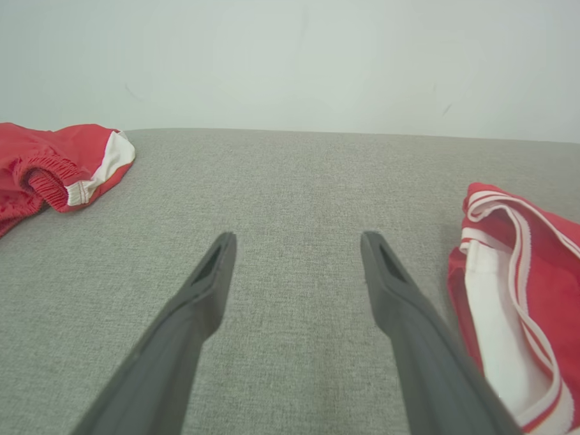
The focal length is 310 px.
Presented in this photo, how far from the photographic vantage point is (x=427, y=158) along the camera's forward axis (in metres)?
0.361

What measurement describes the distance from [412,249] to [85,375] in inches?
8.93

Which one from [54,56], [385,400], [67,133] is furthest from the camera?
[54,56]

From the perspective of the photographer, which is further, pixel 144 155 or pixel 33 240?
pixel 144 155

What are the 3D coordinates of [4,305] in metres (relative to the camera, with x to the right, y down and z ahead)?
(-0.197, 0.061, 0.208)

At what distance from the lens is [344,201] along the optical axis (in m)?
0.282

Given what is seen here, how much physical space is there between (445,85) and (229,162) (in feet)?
1.427

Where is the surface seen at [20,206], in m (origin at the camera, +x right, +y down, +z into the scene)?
(-0.251, -0.011, 0.287)

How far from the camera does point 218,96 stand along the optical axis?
578 millimetres

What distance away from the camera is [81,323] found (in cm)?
19.5

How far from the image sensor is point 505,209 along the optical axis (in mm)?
196

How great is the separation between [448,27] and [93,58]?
60.6cm

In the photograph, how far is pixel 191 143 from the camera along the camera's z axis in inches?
16.01

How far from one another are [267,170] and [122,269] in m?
0.170

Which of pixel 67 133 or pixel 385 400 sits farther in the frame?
pixel 67 133

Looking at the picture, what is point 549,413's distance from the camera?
0.406 feet

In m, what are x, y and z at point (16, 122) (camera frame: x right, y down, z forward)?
(-0.548, -0.191, 0.618)

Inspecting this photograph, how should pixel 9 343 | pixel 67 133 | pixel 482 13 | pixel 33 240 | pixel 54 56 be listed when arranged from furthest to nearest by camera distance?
pixel 54 56, pixel 482 13, pixel 67 133, pixel 33 240, pixel 9 343

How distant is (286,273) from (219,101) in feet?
1.513

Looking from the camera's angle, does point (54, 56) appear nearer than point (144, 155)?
No

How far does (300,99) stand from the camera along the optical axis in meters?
0.576

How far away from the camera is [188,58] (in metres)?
0.548

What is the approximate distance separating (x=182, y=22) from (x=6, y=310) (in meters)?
0.497
